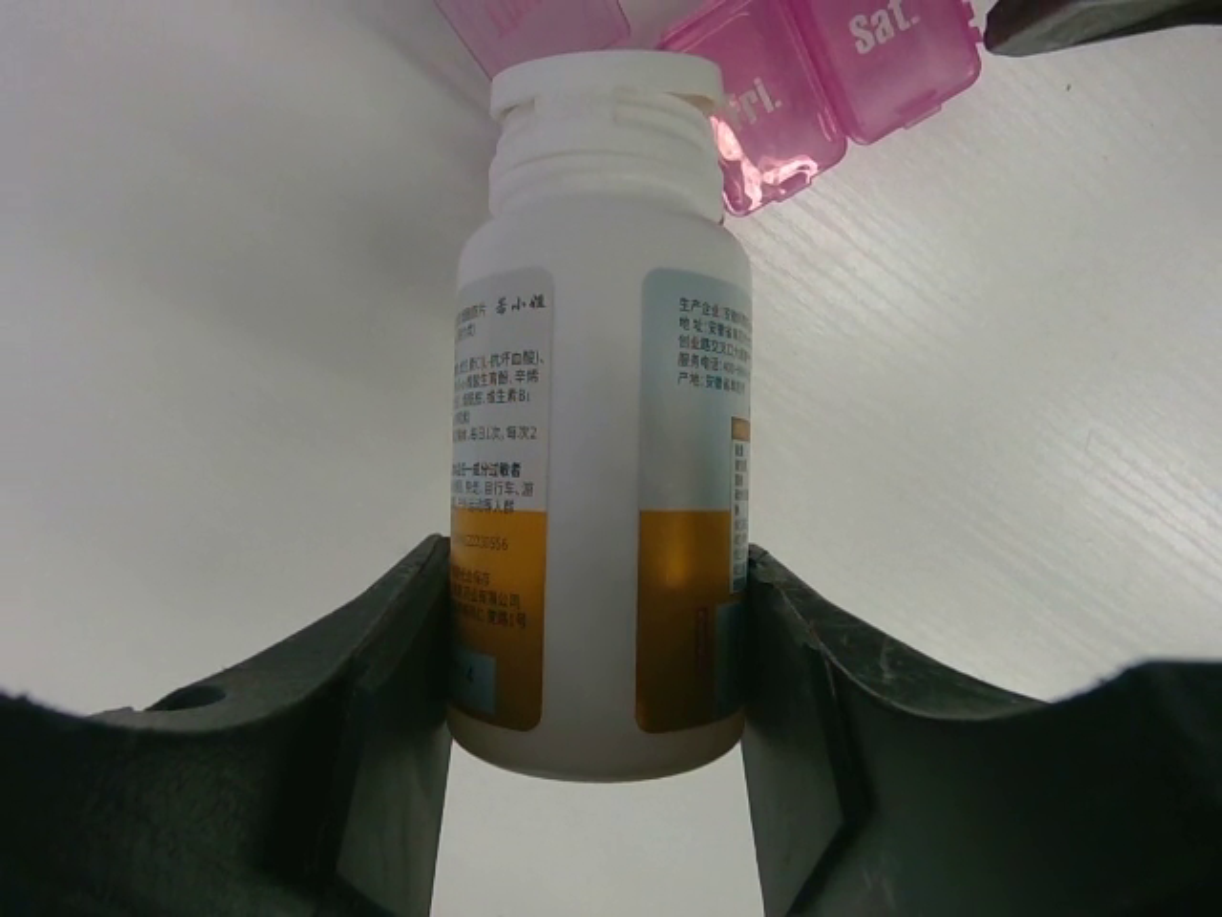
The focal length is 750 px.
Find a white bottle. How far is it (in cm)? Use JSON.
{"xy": [604, 323], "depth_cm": 10.6}
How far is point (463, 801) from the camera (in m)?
0.270
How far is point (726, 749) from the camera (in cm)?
11.6
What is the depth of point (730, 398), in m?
0.115
